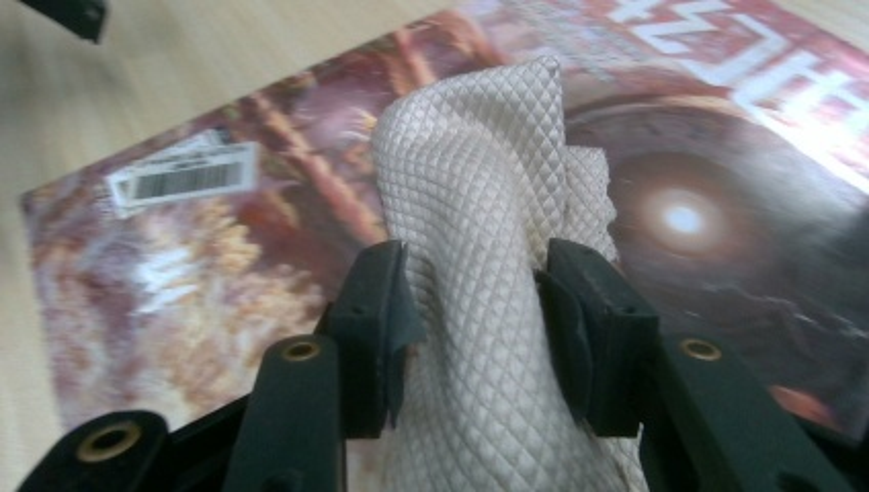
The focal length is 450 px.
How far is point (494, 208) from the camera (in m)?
0.09
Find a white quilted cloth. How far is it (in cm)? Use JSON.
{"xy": [490, 189], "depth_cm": 9.0}
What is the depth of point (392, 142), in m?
0.10
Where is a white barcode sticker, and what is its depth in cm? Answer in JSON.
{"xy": [212, 171], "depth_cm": 13.9}
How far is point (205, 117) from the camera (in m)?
0.15
